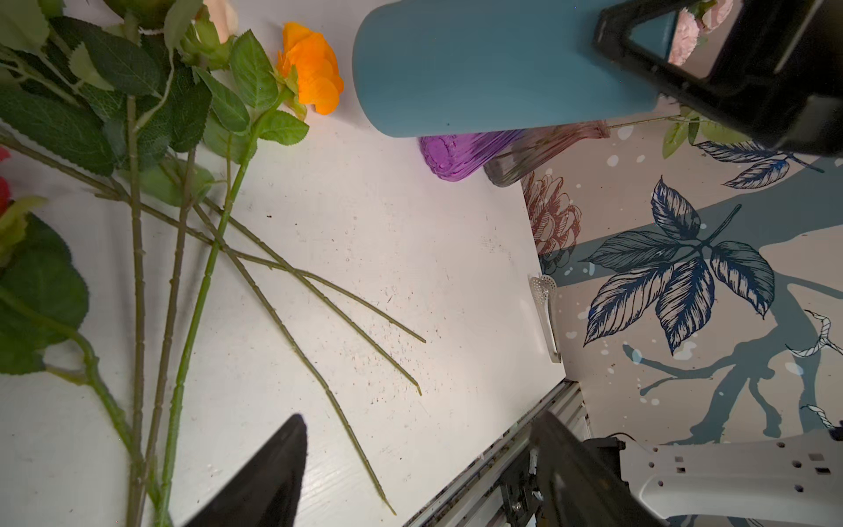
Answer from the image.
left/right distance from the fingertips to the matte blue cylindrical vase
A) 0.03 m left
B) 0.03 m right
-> B) 0.03 m right
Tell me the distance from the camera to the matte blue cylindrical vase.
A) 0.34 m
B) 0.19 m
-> B) 0.19 m
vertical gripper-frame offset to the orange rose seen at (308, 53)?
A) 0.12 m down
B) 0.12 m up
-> B) 0.12 m up
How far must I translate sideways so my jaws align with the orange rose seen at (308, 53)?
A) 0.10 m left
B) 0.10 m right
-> A) 0.10 m left
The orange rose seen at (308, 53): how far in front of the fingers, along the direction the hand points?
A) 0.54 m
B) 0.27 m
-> B) 0.27 m
